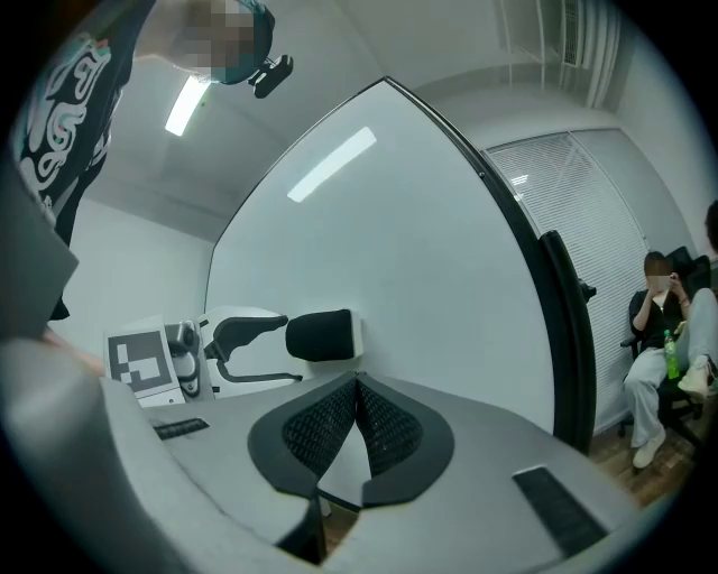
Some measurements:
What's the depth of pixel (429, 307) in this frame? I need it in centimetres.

Pixel (429, 307) sits about 15.4cm away.

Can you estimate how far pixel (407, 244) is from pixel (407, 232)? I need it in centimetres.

1.5cm or so.

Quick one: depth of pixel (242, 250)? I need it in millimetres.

469mm.

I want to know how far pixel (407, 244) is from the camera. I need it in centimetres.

Estimated at 17.7cm.

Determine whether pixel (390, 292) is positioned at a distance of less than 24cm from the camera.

Yep

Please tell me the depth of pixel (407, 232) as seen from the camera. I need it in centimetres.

The camera is 18.0cm from pixel (407, 232).

